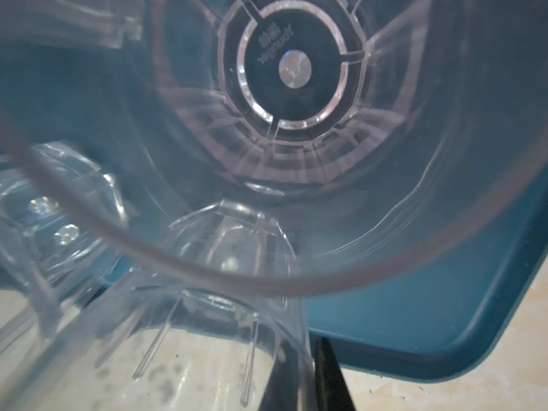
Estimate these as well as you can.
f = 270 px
the spot at pixel (447, 363) depth estimate: 14.7 centimetres
depth order the spot at pixel (304, 382) vs the spot at pixel (413, 310) - farther: The spot at pixel (413, 310)
the spot at pixel (539, 383) distance to camera: 15.8 centimetres
camera depth of the spot at pixel (378, 357): 15.1 centimetres
Euclidean distance the spot at pixel (378, 357) to the spot at pixel (364, 304): 3.3 centimetres
the spot at pixel (523, 222) ↔ the spot at pixel (413, 310) distance: 7.0 centimetres
the spot at pixel (364, 304) camera range: 14.6 centimetres
